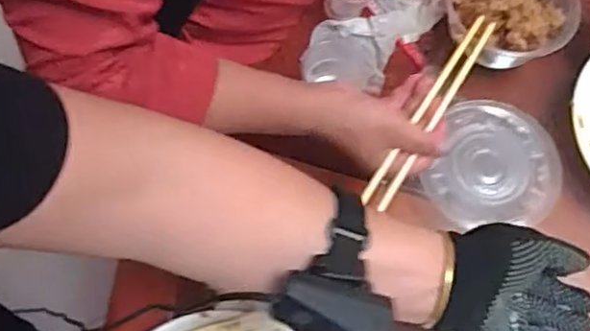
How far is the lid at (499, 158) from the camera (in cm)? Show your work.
Endpoints: (418, 177), (563, 176)
Physical size ≈ 14.8 cm
Apparent size = √((563 − 418)² + (177 − 176)²) = 145 px
Focal length ≈ 640 px
Distance = focal length × physical size / apparent size = 640 × 14.8 / 145 = 65.3 cm
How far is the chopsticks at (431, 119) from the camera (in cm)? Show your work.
Endpoints: (487, 18), (371, 206)
Physical size ≈ 19.7 cm
Apparent size = √((487 − 371)² + (206 − 18)²) = 221 px
Distance = focal length × physical size / apparent size = 640 × 19.7 / 221 = 57.0 cm
